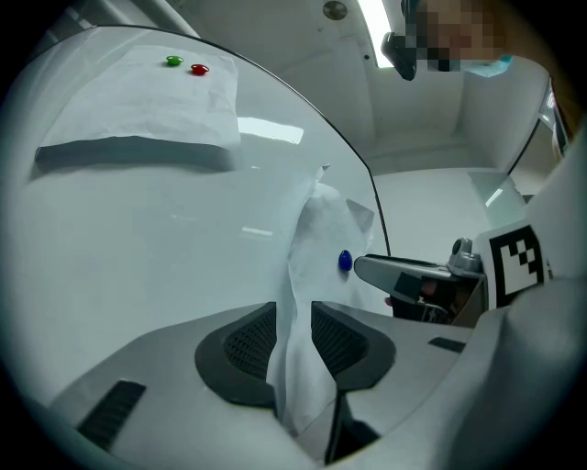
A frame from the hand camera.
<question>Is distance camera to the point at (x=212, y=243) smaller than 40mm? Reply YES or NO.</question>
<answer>NO.</answer>
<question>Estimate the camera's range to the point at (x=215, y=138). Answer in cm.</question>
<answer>Approx. 10.0cm.</answer>
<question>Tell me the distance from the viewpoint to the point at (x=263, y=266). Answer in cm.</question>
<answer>Approx. 10.9cm.</answer>
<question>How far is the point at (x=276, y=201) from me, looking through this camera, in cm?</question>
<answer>Approx. 13.7cm.</answer>
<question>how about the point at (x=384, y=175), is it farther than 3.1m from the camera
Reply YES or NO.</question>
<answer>NO.</answer>
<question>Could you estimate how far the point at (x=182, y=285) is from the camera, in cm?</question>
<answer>Approx. 6.9cm.</answer>
